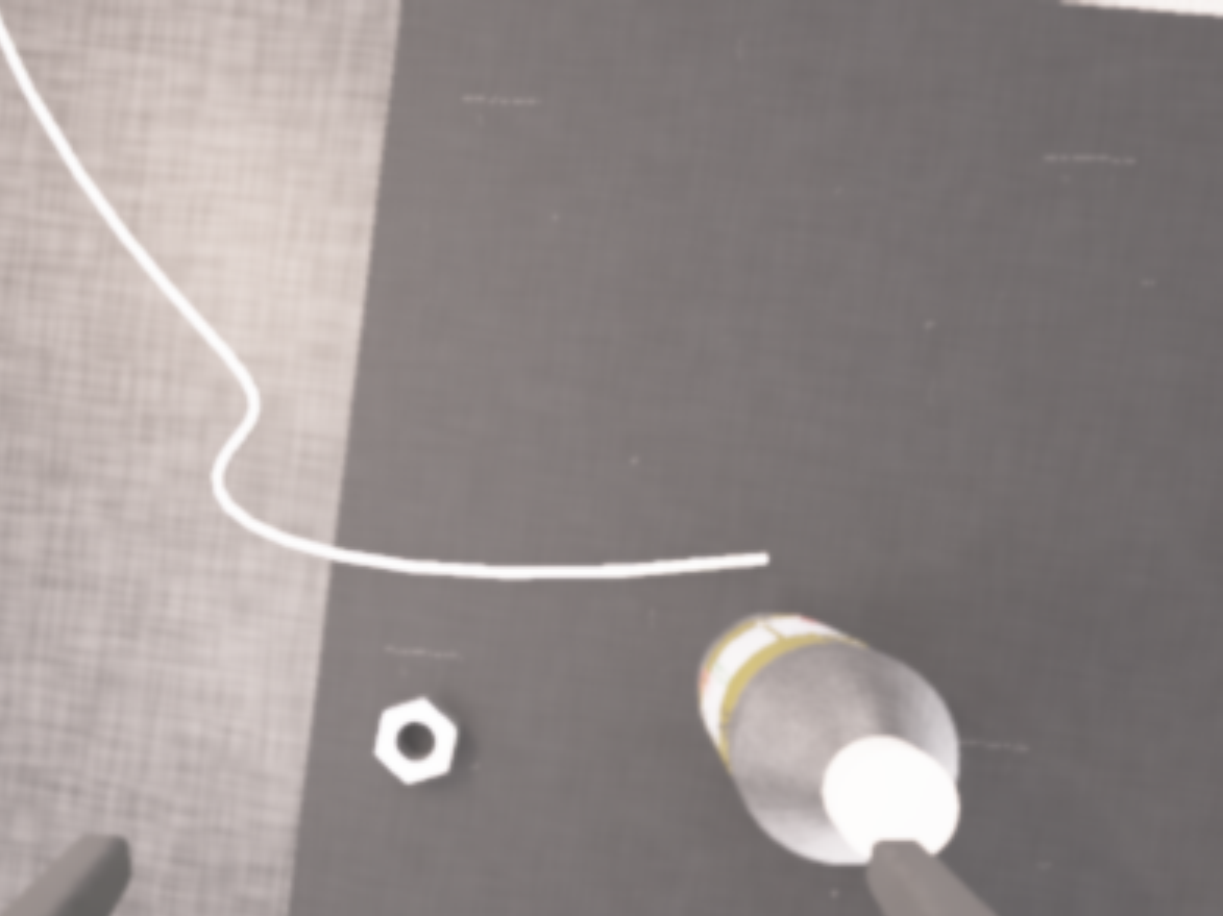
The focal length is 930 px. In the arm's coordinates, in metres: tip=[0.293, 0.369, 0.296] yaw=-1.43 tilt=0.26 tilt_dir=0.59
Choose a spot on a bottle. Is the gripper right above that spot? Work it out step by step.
Bottle: at (827, 739)
Spot straight below the gripper: (575, 630)
Error right in the picture ≈ 0.077 m
Error up in the picture ≈ -0.013 m
Picture right, in the arm's axes = (cos(yaw), sin(yaw)) = (cos(-1.43), sin(-1.43)) = (0.140, -0.990)
Picture up, in the arm's axes = (-sin(yaw), cos(yaw)) = (0.990, 0.140)
Move = error right · picture right + error up · picture up = 0.077 · (0.140, -0.990) + (-0.013) · (0.990, 0.140) = (-0.002, -0.078) m
Target = tip + move = (0.293, 0.369) + (-0.002, -0.078) = (0.291, 0.291) m
Length of the move = √((-0.002)² + (-0.078)²) = 0.078 m
Lined up (within 0.02 m)? 0.078 ≥ 0.02, so no
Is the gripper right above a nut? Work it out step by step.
Nut: at (414, 761)
Spot straight below the gripper: (575, 630)
Error right in the picture ≈ -0.072 m
Error up in the picture ≈ -0.058 m
Picture right, in the arm's axes = (cos(yaw), sin(yaw)) = (cos(-1.43), sin(-1.43)) = (0.140, -0.990)
Picture up, in the arm's axes = (-sin(yaw), cos(yaw)) = (0.990, 0.140)
Move = error right · picture right + error up · picture up = -0.072 · (0.140, -0.990) + (-0.058) · (0.990, 0.140) = (-0.068, 0.063) m
Target = tip + move = (0.293, 0.369) + (-0.068, 0.063) = (0.225, 0.432) m
Length of the move = √((-0.068)² + 0.063²) = 0.093 m
Lined up (within 0.02 m)? 0.093 ≥ 0.02, so no
